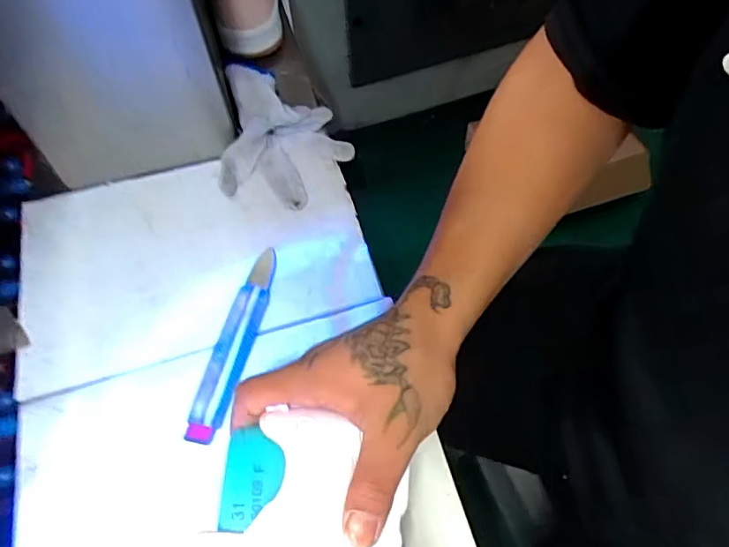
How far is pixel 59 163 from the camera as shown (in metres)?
0.491

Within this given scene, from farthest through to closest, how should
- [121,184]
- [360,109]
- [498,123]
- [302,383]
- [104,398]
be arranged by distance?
[360,109] > [121,184] > [104,398] > [498,123] > [302,383]

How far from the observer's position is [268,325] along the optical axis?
17.09 inches

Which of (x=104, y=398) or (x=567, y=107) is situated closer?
(x=567, y=107)

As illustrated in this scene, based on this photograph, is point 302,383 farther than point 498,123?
No

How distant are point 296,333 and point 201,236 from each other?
0.429ft

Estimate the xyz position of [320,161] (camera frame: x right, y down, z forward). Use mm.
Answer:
(-42, -108, 518)

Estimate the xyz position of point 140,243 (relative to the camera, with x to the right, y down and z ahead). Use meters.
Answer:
(-0.197, -0.026, 0.474)

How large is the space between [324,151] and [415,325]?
263 mm

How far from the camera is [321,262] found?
1.515 ft

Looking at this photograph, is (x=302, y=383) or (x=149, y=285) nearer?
(x=302, y=383)

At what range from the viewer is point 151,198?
0.502 m

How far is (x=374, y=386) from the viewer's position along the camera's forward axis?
11.67 inches

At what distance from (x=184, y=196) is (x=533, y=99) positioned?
1.053ft

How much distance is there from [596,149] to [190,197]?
350mm

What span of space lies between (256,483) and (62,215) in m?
0.337

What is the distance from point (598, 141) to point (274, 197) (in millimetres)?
282

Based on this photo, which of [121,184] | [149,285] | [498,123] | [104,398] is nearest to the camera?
[498,123]

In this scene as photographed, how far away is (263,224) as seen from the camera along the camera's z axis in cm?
49.0

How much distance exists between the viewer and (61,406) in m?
0.407

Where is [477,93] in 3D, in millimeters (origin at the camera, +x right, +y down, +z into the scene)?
(298, -479, 1431)

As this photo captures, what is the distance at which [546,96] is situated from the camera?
340 mm

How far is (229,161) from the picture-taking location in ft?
1.638
